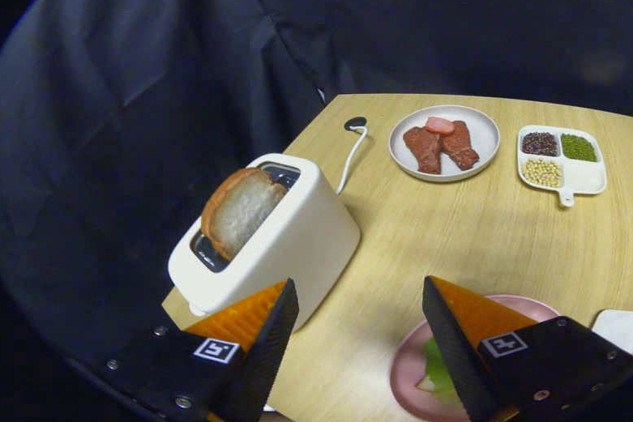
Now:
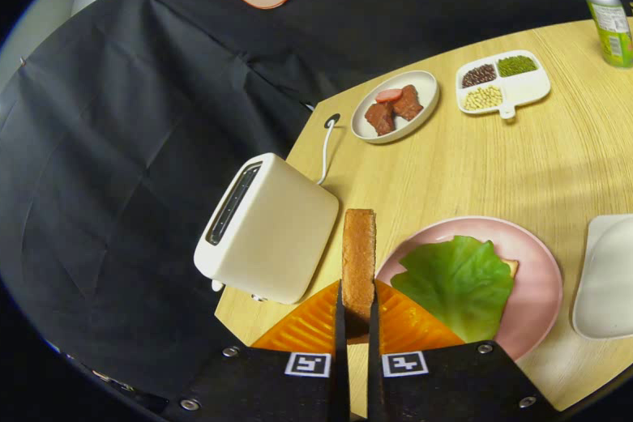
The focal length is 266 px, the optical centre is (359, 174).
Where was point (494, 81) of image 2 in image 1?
[557, 158]
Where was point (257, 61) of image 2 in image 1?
[287, 26]
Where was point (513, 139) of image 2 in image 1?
[561, 225]
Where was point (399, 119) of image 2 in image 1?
[446, 158]
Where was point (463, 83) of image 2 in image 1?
[524, 146]
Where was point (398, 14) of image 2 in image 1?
[471, 40]
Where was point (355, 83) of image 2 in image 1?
[384, 88]
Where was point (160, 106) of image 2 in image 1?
[165, 41]
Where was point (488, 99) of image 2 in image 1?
[547, 175]
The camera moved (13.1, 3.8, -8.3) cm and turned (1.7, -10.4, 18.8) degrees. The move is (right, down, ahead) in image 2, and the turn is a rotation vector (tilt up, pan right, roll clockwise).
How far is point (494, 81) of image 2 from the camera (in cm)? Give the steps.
In image 1: (557, 158)
Lens distortion: too large to triangulate
Estimated depth ≈ 36.6 cm
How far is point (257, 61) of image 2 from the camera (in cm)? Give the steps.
In image 1: (287, 26)
Lens distortion: too large to triangulate
Estimated depth ≈ 92.3 cm
